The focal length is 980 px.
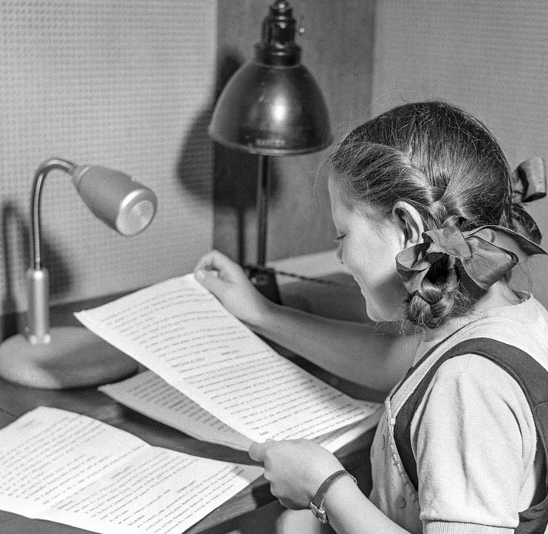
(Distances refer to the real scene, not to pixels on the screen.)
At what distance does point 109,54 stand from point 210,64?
0.24 m

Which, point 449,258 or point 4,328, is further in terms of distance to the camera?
point 4,328

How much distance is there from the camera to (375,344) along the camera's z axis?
1.47 meters

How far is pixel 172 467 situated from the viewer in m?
1.18

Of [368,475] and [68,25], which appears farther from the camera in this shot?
[68,25]

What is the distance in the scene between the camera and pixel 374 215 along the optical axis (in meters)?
1.14

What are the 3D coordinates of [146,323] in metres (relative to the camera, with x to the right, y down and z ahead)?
(-0.18, 0.08, 1.35)

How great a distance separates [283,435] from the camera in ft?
4.07

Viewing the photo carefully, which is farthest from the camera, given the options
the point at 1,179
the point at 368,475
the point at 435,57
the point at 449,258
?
the point at 435,57

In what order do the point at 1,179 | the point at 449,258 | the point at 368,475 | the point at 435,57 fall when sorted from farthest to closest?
the point at 435,57, the point at 1,179, the point at 368,475, the point at 449,258

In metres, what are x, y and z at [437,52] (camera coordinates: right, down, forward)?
(0.34, -0.44, 2.04)

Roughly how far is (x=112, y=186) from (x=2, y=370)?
13.2 inches

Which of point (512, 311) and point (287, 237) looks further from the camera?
point (287, 237)

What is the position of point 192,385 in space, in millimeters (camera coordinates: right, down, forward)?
(-106, 154, 1280)

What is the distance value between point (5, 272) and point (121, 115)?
36cm

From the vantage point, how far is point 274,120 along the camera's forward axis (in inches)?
65.0

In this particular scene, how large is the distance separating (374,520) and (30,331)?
73cm

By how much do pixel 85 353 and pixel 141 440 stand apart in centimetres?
30

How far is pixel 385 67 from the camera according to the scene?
85.0 inches

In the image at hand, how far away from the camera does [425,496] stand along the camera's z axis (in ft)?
3.22

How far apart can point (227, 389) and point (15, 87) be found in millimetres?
678

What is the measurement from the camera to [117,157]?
1825mm

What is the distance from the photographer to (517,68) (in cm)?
190
